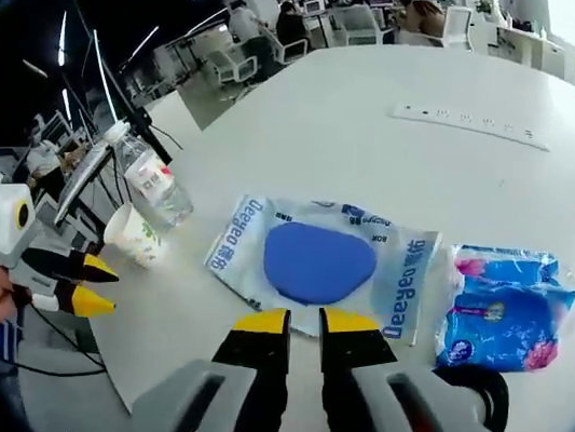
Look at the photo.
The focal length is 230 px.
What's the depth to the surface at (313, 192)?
0.264 m
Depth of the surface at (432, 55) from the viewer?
0.459 m
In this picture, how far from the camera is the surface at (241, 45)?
2.666 m
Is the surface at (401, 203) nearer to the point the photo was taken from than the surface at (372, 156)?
yes
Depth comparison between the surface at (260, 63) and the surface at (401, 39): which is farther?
the surface at (260, 63)
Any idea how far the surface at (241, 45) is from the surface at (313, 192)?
3.551 m
